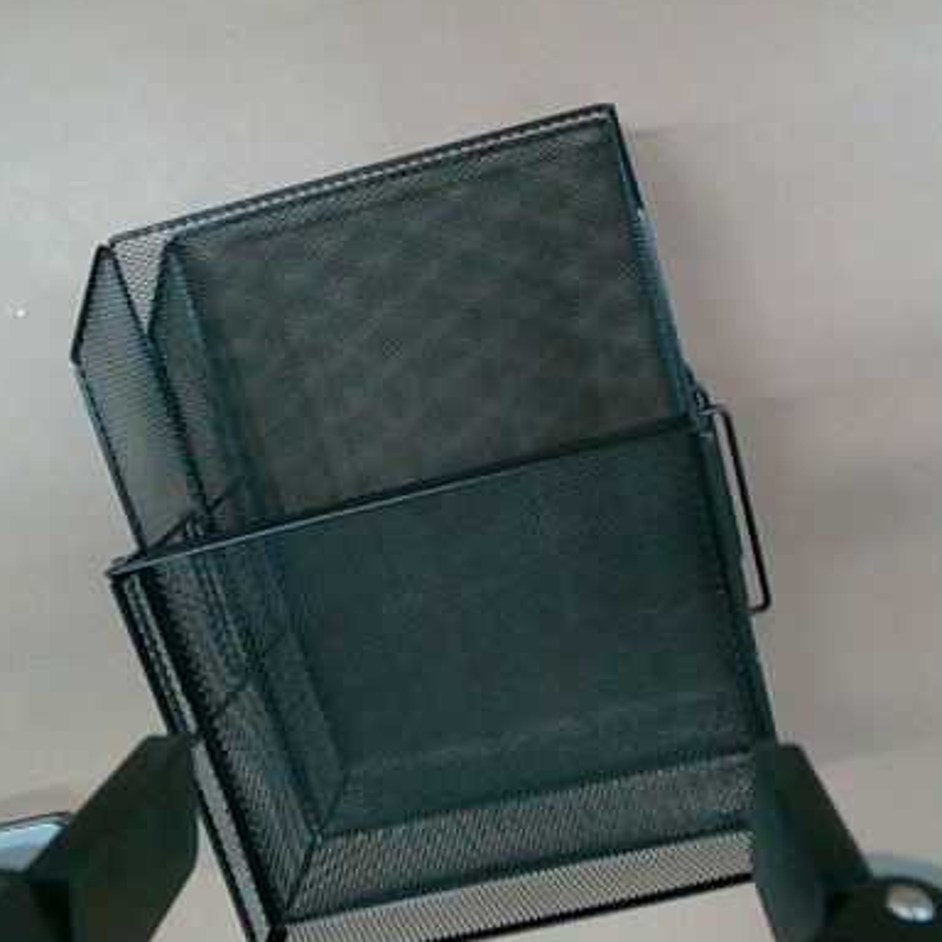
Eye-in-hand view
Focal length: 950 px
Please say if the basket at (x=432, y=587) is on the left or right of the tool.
left
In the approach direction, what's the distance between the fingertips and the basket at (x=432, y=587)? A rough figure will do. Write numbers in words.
thirty-seven centimetres
